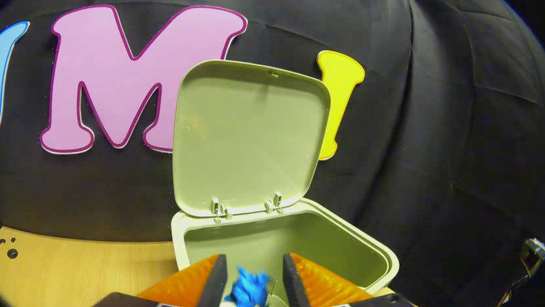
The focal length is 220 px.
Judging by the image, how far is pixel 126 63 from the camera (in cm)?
24.5

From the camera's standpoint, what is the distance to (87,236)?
1.055 feet

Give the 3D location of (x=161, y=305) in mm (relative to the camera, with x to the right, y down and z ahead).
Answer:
(-42, 69, 54)

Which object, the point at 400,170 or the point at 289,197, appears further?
the point at 400,170

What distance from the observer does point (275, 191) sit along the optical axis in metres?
0.275

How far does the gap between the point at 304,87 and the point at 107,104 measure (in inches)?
11.75

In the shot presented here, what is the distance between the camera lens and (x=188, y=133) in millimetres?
193

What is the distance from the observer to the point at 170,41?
264 mm

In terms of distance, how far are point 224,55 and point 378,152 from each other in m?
0.509

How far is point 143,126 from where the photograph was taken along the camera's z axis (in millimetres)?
302

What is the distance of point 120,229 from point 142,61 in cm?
40.5

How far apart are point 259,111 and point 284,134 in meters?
0.045

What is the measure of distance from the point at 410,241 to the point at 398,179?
0.228 meters

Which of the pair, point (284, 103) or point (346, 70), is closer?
point (284, 103)

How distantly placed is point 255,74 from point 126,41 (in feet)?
0.778

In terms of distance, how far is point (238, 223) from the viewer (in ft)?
0.799

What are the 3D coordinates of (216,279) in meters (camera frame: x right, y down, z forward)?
(-0.029, 0.079, 0.094)

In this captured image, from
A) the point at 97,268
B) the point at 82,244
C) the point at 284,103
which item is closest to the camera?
the point at 284,103

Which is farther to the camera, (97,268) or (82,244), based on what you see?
(82,244)

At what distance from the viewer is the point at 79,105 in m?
0.228

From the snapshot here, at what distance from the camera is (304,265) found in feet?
0.377

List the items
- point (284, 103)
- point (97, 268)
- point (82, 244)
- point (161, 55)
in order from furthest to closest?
point (82, 244) > point (97, 268) > point (161, 55) > point (284, 103)

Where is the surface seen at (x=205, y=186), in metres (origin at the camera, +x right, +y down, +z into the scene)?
(-0.074, 0.041, 0.223)
